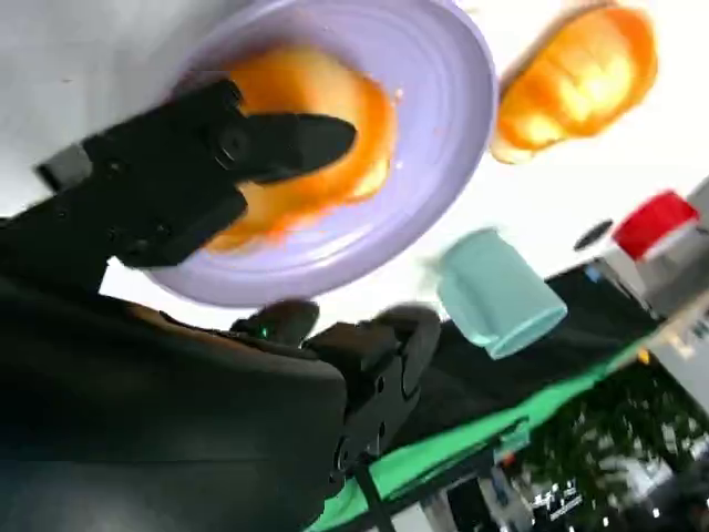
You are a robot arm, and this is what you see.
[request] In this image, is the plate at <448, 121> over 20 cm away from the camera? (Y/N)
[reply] Y.
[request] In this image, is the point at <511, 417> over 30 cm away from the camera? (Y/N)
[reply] Y.
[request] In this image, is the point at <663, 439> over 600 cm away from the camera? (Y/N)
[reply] N.
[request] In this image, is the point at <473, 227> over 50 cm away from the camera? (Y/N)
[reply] N.
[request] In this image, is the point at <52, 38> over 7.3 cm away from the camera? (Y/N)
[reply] Y.
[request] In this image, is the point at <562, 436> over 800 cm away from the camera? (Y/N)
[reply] N.
